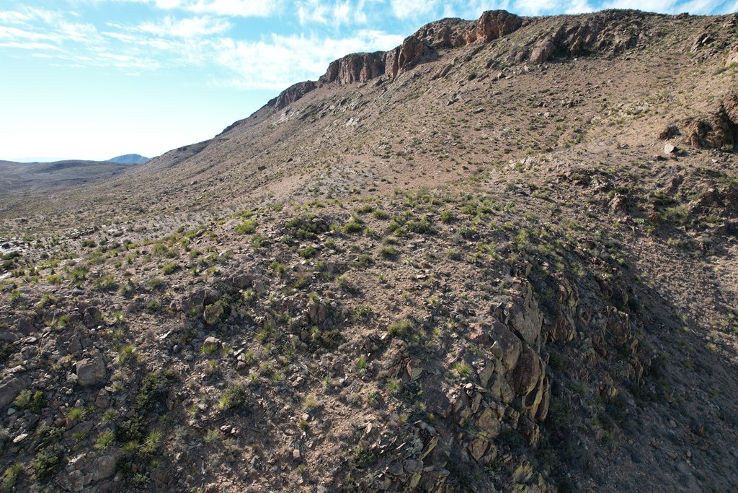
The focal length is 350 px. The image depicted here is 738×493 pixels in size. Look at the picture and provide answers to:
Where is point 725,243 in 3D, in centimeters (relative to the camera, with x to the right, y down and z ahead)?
(1827, -15, 1812)

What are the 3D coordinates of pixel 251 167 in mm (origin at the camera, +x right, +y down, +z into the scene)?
(-19388, -12925, 58188)

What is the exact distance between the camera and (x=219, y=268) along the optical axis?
43.0 feet

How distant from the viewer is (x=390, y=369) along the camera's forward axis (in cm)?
950

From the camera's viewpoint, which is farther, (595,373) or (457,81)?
(457,81)

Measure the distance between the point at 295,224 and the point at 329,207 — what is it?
12.0ft

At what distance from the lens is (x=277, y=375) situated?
959cm

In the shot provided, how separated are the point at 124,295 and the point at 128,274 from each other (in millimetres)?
1510

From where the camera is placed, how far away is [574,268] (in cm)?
1523

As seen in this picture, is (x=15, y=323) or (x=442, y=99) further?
(x=442, y=99)

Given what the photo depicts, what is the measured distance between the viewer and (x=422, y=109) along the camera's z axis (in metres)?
49.1

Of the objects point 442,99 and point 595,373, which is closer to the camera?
point 595,373

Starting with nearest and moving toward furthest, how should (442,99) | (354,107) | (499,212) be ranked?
1. (499,212)
2. (442,99)
3. (354,107)

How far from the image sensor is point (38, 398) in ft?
26.8

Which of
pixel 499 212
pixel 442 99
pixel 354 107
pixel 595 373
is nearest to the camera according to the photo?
pixel 595 373

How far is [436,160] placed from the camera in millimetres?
34625

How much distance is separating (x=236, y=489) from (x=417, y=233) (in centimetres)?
1135

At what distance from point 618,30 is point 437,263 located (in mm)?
51537

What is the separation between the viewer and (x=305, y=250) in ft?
46.6

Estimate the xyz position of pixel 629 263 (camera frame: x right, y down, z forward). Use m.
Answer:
(12.71, 0.84, 17.25)

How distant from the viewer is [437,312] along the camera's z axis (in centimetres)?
1109

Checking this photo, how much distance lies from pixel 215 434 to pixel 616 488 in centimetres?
1022

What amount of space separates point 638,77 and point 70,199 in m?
84.2
